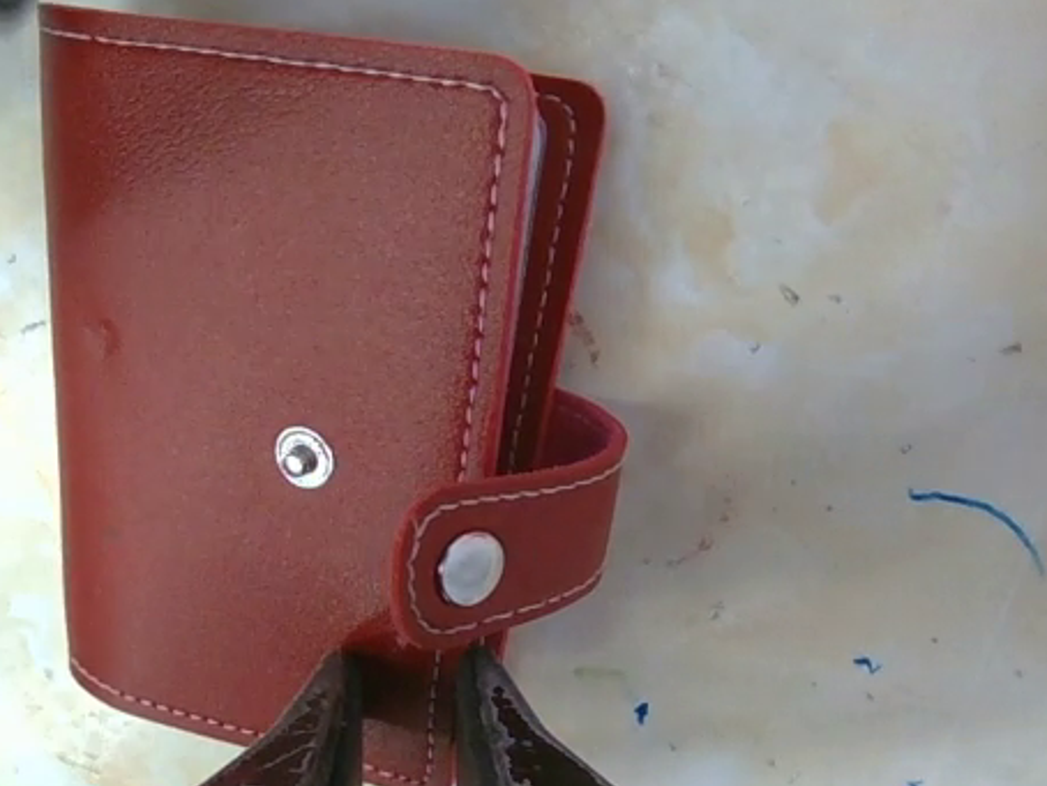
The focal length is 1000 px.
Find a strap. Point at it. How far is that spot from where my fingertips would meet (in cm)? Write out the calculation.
Where the fingertips would meet: pixel (414, 670), depth ≈ 14.9 cm
Strap: pixel (510, 526), depth ≈ 12.3 cm
Forward = object depth − fingertip depth = 12.3 − 14.9 = -2.6 cm
Right of the fingertips ≈ 1.3 cm
Down from the fingertips ≈ -2.1 cm
Distance = √(forward² + right² + down²) = √((-2.6)² + 1.3² + (-2.1)²) = 3.6 cm
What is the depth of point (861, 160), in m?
0.127
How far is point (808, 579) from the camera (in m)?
0.148
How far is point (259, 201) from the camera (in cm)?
12.4
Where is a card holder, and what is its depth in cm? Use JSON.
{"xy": [342, 469], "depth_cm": 13.3}
